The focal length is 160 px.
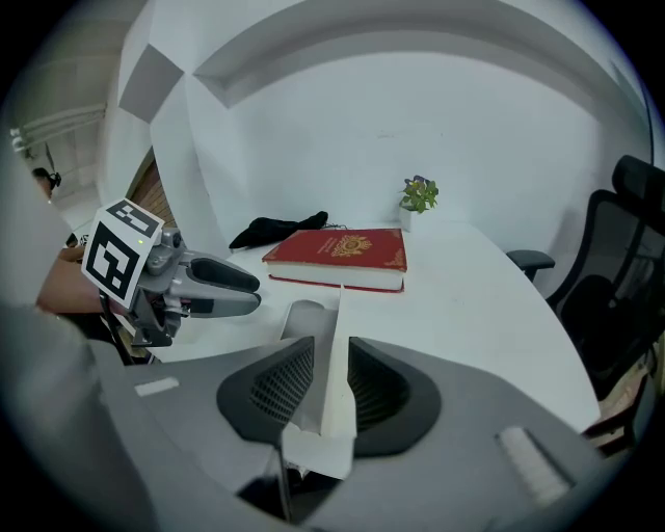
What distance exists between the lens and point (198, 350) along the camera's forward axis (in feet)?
0.60

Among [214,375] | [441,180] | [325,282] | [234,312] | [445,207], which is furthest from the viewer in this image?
[445,207]

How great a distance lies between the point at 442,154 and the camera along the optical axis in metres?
0.35

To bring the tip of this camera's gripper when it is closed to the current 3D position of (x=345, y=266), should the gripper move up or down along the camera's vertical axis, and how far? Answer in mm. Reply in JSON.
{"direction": "up", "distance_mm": 48}

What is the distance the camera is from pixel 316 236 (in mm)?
374

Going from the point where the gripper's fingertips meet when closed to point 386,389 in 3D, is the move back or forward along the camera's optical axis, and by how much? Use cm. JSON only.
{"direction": "back", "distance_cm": 4.1}

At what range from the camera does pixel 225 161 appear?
468 mm

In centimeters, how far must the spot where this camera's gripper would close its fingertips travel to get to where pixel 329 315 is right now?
12.1

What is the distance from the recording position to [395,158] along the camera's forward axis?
40.3cm

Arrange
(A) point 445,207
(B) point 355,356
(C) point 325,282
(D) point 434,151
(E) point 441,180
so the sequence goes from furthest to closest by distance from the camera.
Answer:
1. (A) point 445,207
2. (E) point 441,180
3. (D) point 434,151
4. (C) point 325,282
5. (B) point 355,356

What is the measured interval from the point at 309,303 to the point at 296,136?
52.7 cm

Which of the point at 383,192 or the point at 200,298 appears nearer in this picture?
the point at 200,298

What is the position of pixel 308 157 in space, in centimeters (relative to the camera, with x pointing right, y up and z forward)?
(-7.8, 35.4, 46.5)

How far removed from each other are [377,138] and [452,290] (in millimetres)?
452

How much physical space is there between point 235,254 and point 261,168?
0.34 metres

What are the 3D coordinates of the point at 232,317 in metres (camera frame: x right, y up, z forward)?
(-0.174, -0.095, 0.240)

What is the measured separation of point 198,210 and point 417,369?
727mm

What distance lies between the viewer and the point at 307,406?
0.403 ft

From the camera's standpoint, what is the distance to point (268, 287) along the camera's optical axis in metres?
0.30

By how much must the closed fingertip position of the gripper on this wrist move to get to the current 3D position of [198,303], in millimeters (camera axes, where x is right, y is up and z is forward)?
(-124, 13, 19)

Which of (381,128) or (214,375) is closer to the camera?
(214,375)

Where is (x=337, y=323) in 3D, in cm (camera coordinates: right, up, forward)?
(0.8, -8.5, 21.1)

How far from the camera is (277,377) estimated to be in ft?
0.23

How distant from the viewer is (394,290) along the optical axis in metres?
0.24

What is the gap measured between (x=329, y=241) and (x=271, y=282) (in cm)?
15.2

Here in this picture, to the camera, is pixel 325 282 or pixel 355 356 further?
pixel 325 282

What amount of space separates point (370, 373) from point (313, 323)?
14.4 centimetres
